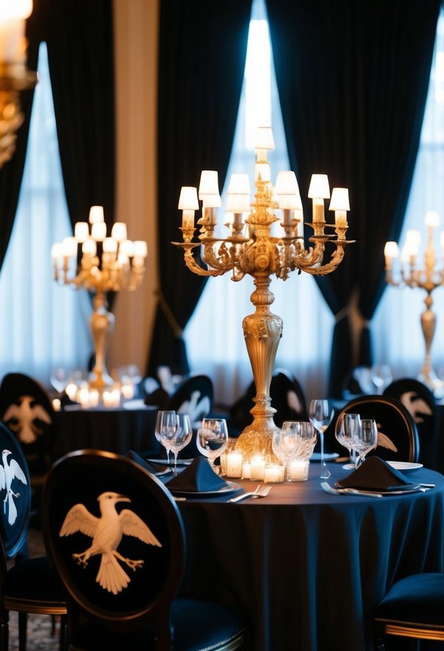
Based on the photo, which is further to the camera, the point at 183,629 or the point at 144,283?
the point at 144,283

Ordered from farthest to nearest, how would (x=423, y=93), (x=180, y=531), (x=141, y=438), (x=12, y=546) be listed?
1. (x=423, y=93)
2. (x=141, y=438)
3. (x=12, y=546)
4. (x=180, y=531)

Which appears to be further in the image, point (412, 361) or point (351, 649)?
point (412, 361)

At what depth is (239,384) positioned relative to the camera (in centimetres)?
928

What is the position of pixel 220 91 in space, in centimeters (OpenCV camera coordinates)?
(-1, -206, 924)

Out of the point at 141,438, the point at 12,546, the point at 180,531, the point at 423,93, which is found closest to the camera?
the point at 180,531

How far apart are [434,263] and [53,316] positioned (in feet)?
11.6

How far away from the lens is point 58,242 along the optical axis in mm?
9226

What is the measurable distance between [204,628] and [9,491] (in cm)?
105

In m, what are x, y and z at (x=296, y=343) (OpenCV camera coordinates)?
(0.67, 0.16, 9.27)

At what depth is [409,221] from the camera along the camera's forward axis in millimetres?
9205

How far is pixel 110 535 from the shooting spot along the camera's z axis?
3068 millimetres

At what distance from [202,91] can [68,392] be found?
137 inches

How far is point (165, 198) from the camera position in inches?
364

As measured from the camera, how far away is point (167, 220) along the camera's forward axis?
921 cm

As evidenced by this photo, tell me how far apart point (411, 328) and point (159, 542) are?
6.43m

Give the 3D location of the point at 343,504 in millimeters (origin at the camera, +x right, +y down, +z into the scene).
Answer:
(388, 575, 3317)

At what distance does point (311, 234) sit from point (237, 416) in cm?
199

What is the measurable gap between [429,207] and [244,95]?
6.33ft

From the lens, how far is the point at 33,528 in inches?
291

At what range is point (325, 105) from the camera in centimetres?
919

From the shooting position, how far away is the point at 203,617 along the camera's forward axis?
3.22 m

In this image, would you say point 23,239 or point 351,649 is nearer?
point 351,649
